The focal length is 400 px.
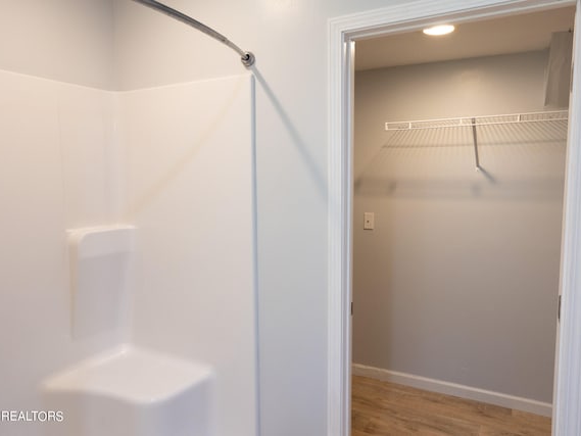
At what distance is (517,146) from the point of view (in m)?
2.55

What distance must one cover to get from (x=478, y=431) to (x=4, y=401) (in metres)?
2.52

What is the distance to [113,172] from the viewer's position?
7.04ft

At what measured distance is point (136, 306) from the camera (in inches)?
85.5

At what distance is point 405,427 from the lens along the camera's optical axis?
8.23 ft

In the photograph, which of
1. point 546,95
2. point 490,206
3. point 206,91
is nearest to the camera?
point 206,91

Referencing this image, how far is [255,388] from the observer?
178 centimetres

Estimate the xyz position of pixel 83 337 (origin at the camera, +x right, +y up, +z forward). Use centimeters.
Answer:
(-103, -59, 203)

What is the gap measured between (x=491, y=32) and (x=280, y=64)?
129cm

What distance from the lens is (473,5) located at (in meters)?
1.30

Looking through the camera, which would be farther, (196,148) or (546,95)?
(546,95)

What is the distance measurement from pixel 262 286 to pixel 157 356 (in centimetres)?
78

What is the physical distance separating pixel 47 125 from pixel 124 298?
3.07 feet

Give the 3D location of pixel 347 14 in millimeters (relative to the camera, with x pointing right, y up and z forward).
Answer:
(211, 750, 1488)

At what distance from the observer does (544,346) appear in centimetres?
258

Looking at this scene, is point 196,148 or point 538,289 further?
point 538,289

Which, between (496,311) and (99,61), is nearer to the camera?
(99,61)

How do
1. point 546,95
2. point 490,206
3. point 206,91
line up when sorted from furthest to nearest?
point 490,206, point 546,95, point 206,91

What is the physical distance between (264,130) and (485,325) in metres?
2.09

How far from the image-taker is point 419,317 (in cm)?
295

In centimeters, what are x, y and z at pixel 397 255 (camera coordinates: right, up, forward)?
(79, -28, 298)

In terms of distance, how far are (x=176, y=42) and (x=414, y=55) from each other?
4.97 ft

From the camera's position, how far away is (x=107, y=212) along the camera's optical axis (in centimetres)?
213
